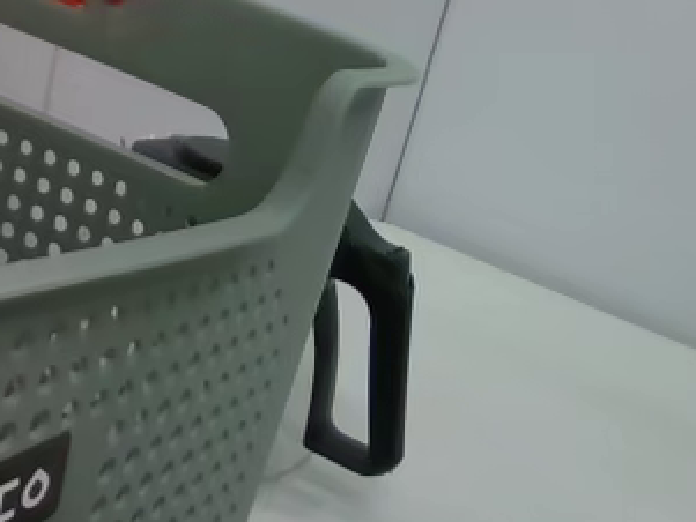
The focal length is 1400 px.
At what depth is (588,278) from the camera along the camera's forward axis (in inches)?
38.27

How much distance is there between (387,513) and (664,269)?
43.4cm

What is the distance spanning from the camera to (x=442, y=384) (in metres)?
0.736

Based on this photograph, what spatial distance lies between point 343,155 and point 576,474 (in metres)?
0.330

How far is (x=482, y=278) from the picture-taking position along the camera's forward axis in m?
0.951

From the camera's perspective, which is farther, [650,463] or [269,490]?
[650,463]

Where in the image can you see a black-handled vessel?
[361,345]

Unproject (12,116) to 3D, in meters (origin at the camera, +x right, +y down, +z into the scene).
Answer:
(-0.115, -0.049, 0.494)

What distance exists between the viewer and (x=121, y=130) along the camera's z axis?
2.413 ft

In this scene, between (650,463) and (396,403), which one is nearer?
(396,403)

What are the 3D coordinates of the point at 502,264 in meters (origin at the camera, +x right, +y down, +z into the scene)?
(0.111, 0.002, 1.003)

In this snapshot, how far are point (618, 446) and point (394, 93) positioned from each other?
39.5 cm

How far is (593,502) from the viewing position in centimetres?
64.1

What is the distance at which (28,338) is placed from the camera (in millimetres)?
278

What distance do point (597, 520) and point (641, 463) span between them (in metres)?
0.091

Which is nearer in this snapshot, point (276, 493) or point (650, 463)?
point (276, 493)

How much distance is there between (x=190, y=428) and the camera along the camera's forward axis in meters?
0.367

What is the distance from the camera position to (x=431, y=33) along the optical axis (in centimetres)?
100.1
